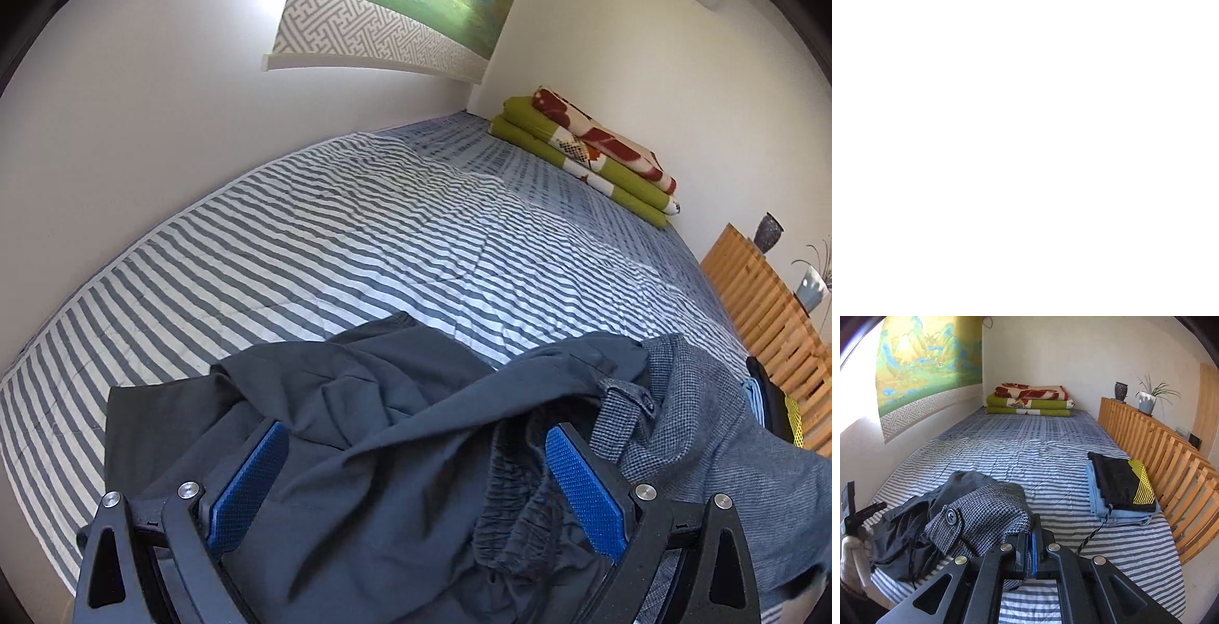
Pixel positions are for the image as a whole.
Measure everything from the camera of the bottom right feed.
- distance from camera to the spot at pixel (1006, 604)? (in m)
- 0.229 m
- How far away from the viewer does the striped bed at (1041, 458) sit? (in m)
- 0.689 m
- Let me know the depth of the spot at pixel (958, 468). (in m)
- 0.621 m
- Give the depth of the spot at pixel (1072, 390) relative to the camera. (in m)
- 1.619 m
